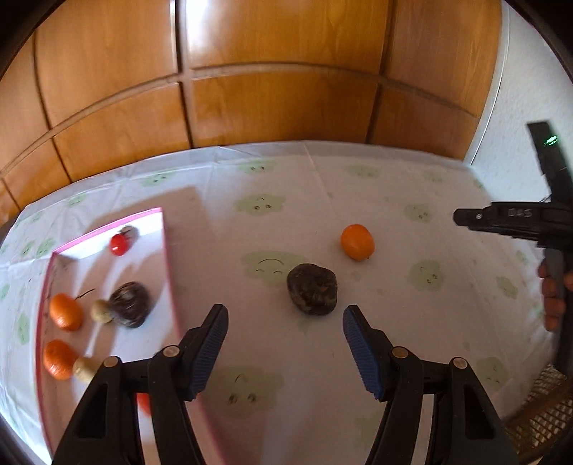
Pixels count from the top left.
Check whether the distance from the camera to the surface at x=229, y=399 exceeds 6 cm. yep
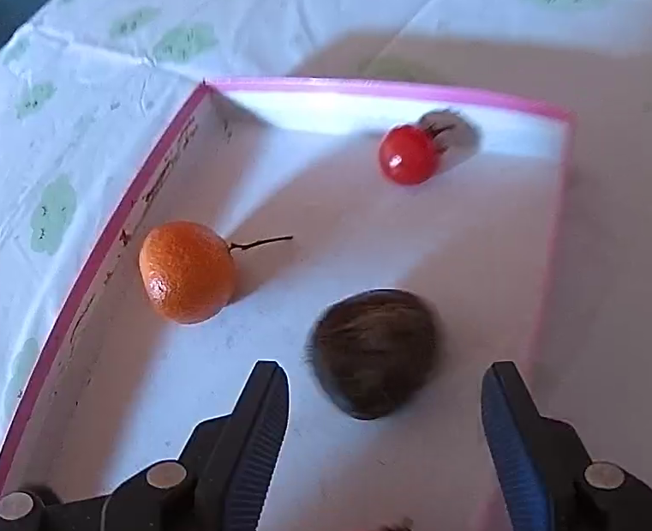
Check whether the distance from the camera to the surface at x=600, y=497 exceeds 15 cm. nope
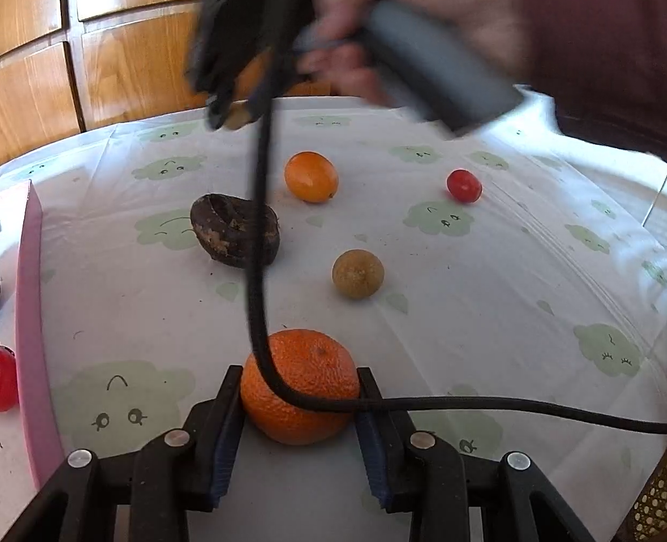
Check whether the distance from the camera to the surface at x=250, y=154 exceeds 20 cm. yep
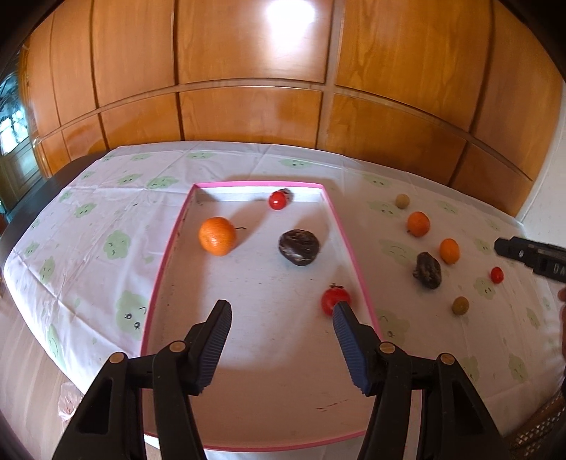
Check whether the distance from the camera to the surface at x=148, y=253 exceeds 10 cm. yep
